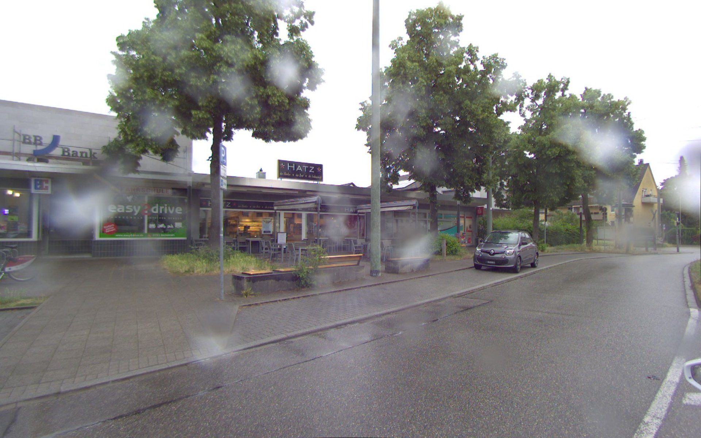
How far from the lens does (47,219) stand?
659 inches

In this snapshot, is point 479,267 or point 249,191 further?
point 249,191

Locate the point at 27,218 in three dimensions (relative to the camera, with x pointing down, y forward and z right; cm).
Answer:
(-13, 1533, -1387)

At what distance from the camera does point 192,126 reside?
37.0 feet

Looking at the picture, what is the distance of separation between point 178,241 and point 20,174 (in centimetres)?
658

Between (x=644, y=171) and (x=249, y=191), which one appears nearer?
(x=249, y=191)

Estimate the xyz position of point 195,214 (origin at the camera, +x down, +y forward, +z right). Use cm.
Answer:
(-39, 1862, -814)

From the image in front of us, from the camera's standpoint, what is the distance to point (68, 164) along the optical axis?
14.8 metres

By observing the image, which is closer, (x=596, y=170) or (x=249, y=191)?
(x=249, y=191)

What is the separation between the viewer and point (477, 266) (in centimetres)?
1387

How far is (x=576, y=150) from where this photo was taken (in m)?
22.4

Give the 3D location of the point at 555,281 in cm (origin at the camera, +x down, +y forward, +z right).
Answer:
(170, 1052, 592)

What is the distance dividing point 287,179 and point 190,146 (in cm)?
512

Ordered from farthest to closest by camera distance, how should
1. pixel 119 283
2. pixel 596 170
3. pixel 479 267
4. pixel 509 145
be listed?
pixel 596 170
pixel 509 145
pixel 479 267
pixel 119 283

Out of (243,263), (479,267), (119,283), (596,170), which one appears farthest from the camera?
(596,170)

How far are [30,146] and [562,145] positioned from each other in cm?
2741

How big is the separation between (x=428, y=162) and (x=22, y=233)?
20.9 metres

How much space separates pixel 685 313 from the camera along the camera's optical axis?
24.3ft

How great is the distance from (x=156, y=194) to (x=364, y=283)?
52.6 feet

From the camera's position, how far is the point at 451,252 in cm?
1912

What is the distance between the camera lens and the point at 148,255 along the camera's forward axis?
16425 millimetres

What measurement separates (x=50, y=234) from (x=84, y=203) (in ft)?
6.27

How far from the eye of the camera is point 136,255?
1661 centimetres
